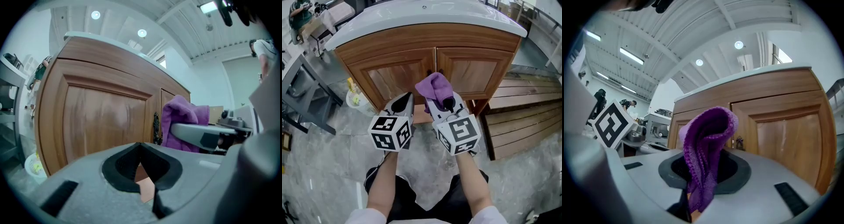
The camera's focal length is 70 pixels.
If I drew a straight line from the door handles at (155, 127) to the surface at (130, 56), how long would it be in m?
=> I get 0.199 m.
What's the z-distance of the door handles at (155, 127) from the camera in m?
=> Close to 0.169 m.
Would the surface at (107, 57) be more than 0.07 m from the camera in this shot?
=> yes
From the viewpoint of this shot, is the surface at (142, 94) under 0.07 m away?
=> no
What's the range from the camera to the surface at (130, 56) in m?
=> Its depth is about 0.142 m.
camera to the surface at (172, 152) distance pls
[m]
=> Looks like 0.069 m.
